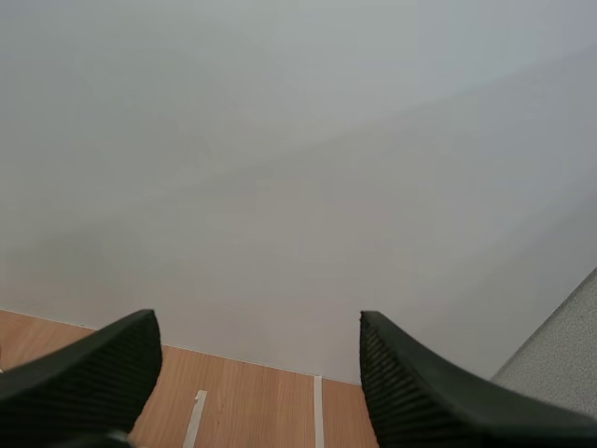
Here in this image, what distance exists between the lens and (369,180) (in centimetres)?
37.2

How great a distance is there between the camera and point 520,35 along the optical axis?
29.5cm

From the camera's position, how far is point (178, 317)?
495mm

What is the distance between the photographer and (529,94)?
1.053ft

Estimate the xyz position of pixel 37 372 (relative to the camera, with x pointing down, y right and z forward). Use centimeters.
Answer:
(2.8, -5.1, 7.0)

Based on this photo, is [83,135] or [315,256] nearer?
[83,135]

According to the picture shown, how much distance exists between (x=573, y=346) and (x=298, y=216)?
0.39 meters

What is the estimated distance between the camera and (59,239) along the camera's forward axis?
1.394ft

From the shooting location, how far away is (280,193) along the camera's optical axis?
1.256 feet

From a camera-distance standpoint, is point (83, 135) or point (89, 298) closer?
point (83, 135)

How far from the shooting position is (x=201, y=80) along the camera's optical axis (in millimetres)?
320

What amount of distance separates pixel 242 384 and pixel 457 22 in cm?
49.3

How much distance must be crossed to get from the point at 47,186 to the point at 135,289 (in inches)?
6.36

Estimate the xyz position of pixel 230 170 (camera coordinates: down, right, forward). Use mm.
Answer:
(-59, -71, 369)

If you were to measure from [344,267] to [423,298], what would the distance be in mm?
118

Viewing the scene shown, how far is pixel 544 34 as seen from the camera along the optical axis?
0.966 ft

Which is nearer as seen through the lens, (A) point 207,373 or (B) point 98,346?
(B) point 98,346

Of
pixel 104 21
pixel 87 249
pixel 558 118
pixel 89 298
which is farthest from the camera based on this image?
pixel 89 298

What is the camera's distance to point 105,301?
1.580 feet

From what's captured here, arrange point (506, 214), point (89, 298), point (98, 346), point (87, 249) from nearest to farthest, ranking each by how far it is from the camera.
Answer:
1. point (98, 346)
2. point (506, 214)
3. point (87, 249)
4. point (89, 298)

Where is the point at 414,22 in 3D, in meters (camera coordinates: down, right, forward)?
(-0.166, 0.092, 0.291)

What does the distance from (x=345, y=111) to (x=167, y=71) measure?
0.16 m

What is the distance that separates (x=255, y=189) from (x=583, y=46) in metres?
0.32
